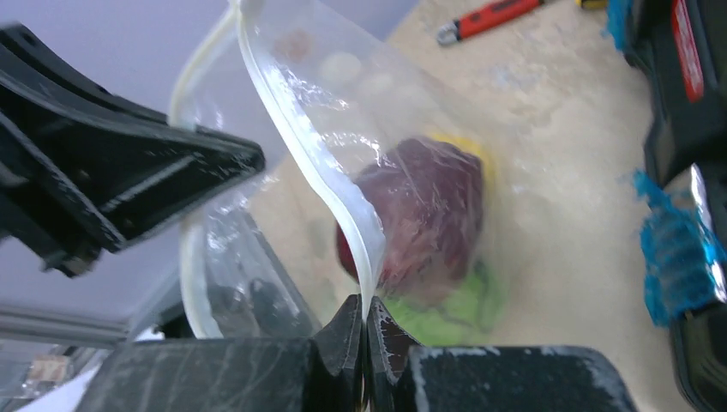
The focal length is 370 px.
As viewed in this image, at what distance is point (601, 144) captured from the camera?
0.350 metres

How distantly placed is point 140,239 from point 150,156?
1.69 inches

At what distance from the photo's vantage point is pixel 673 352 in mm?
192

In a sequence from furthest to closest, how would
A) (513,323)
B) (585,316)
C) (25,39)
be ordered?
(513,323), (585,316), (25,39)

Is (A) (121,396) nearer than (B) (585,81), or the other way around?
(A) (121,396)

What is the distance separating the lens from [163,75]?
46.0cm

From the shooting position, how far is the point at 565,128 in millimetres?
374

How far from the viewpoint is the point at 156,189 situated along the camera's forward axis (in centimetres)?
18.6

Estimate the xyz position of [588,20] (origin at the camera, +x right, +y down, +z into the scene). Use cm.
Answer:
(24.3, -21.2, 40.9)

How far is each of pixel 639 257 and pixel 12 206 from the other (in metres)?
0.395

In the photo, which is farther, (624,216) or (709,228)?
(624,216)

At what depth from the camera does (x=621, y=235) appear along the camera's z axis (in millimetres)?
312

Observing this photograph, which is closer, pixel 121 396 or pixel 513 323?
pixel 121 396

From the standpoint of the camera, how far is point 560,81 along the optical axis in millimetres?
398

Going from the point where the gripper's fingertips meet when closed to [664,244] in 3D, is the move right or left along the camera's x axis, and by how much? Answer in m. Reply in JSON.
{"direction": "right", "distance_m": 0.160}

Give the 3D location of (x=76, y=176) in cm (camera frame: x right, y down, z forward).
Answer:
(-13.1, -1.5, 16.4)

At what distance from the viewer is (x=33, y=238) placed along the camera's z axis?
6.13 inches

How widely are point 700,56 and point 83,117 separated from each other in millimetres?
299

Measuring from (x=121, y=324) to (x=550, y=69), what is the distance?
735 millimetres

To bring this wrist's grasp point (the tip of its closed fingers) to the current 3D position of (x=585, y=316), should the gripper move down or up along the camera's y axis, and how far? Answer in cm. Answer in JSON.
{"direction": "down", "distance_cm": 5.1}

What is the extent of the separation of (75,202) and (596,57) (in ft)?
1.507

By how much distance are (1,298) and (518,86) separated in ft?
2.347

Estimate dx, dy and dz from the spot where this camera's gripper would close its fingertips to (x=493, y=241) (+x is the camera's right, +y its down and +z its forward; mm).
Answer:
(123, -6, 219)

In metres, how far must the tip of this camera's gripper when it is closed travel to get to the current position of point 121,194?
0.131

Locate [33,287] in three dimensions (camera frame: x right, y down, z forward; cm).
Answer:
(-46.8, 10.7, 51.0)

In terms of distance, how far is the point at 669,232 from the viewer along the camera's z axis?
0.191m

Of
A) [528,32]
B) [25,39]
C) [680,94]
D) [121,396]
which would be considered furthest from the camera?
[528,32]
